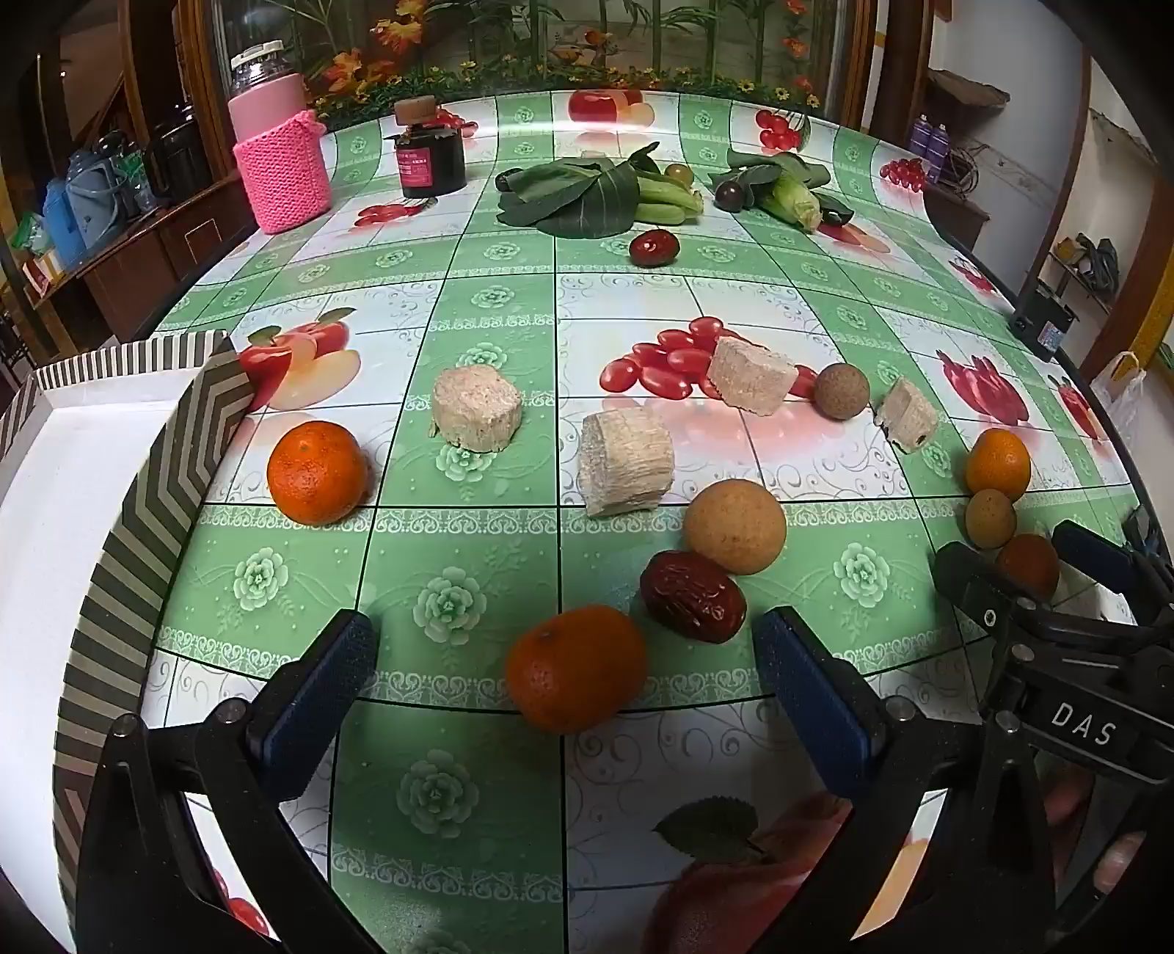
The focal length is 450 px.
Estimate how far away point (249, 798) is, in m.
0.04
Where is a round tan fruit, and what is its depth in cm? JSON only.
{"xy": [734, 527], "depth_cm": 10.7}
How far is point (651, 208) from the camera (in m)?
0.25
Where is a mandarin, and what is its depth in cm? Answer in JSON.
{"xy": [318, 472], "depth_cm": 11.6}
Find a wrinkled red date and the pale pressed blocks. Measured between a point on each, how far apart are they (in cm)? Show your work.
Wrinkled red date: pixel (692, 596), depth ≈ 10.3 cm
Pale pressed blocks: pixel (626, 461), depth ≈ 11.4 cm
Gap in the image plane ≈ 3.6 cm
Depth gap = 11.4 − 10.3 = 1.1 cm
Straight-line distance = √(gap in the image plane² + depth gap²) = √(3.6² + 1.1²) = 3.8 cm
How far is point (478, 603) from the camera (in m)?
0.12
